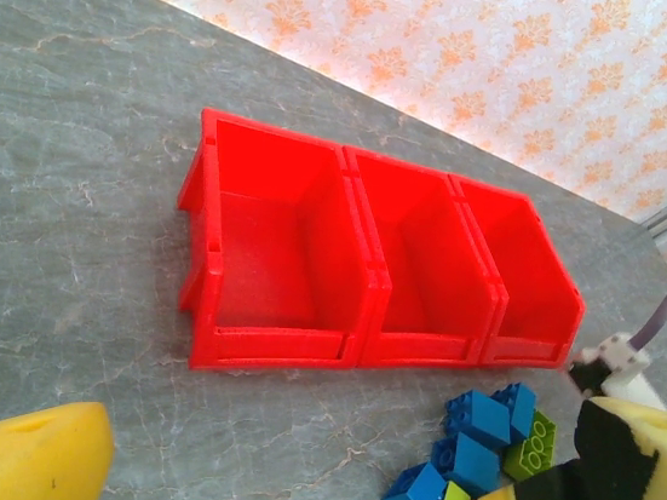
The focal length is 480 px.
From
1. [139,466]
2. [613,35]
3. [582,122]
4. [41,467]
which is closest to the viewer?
[41,467]

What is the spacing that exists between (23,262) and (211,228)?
126 millimetres

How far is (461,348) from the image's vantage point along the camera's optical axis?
395 mm

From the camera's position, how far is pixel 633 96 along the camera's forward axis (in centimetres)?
68.7

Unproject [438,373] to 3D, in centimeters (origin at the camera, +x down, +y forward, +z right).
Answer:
(11.0, 42.3, 9.4)

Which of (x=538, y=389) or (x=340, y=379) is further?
(x=538, y=389)

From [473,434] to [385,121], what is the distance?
402 millimetres

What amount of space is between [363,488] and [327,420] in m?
0.05

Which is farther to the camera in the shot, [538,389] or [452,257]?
[538,389]

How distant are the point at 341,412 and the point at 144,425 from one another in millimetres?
140

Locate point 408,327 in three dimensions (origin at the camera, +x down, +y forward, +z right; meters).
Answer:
(0.071, 0.434, 0.068)

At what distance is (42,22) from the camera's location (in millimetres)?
426

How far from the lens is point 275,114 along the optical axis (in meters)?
0.52

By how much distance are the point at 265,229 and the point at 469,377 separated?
0.23 m

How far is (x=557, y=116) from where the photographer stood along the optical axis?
710 mm

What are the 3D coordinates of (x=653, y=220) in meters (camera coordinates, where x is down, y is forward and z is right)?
(-0.055, 0.888, 0.603)

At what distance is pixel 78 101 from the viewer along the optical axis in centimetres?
39.5

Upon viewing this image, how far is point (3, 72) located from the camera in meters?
0.38

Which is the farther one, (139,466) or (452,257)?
(452,257)

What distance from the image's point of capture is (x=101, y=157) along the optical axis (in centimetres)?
37.6

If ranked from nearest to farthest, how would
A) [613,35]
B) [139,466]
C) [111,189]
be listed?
[139,466]
[111,189]
[613,35]

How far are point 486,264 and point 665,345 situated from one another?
0.43 m

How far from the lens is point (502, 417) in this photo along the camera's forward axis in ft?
1.27
